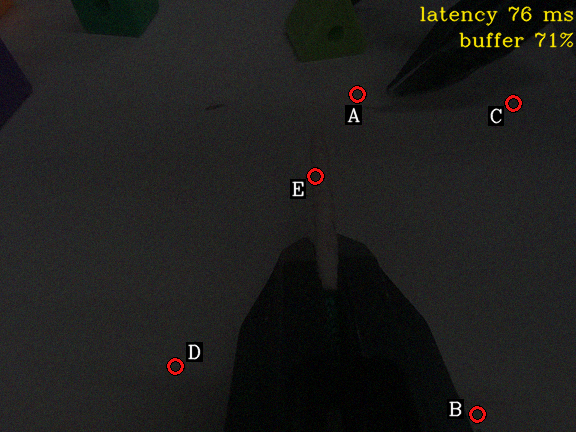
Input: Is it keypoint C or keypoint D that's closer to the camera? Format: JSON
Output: {"value": "keypoint D"}
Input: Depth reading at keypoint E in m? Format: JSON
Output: {"value_m": 0.098}
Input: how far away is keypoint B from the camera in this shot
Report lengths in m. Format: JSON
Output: {"value_m": 0.080}
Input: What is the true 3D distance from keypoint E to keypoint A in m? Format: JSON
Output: {"value_m": 0.067}
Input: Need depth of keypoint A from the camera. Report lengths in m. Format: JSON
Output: {"value_m": 0.147}
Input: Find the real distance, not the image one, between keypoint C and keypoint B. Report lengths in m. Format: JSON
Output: {"value_m": 0.123}
